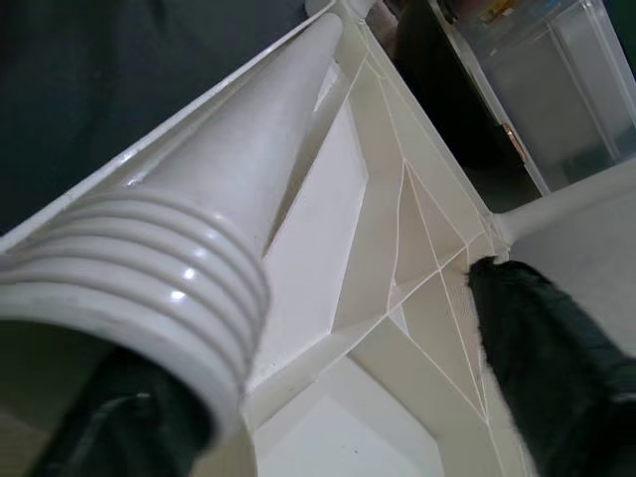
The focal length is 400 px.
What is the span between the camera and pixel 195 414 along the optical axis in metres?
0.065

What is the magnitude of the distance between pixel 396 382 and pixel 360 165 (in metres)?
0.132

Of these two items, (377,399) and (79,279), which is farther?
(377,399)

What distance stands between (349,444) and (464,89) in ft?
1.523

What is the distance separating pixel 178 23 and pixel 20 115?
98mm

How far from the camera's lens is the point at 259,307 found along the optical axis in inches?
2.88

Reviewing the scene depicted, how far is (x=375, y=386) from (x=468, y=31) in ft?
1.739

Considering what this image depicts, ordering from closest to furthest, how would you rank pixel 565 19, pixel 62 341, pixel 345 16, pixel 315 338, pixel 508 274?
1. pixel 62 341
2. pixel 508 274
3. pixel 315 338
4. pixel 345 16
5. pixel 565 19

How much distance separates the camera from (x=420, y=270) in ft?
0.736

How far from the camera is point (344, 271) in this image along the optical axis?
19.5cm

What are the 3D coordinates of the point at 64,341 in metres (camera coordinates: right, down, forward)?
(-0.039, 0.016, 0.061)

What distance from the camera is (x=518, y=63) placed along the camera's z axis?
1.552ft

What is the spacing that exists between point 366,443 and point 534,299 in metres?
0.111

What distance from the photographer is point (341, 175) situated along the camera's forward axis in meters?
0.230

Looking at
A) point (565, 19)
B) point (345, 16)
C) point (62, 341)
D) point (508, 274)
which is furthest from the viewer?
point (565, 19)

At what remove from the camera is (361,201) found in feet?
0.774

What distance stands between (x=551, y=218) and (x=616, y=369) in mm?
430

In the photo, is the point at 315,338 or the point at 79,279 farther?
the point at 315,338

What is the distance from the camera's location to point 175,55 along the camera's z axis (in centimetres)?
17.0

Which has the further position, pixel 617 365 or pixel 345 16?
pixel 345 16

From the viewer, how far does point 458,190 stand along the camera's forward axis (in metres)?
0.382

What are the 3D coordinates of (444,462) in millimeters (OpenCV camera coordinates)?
(58, 106, 186)

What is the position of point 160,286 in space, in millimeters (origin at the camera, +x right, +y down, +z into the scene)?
(-25, 8, 63)
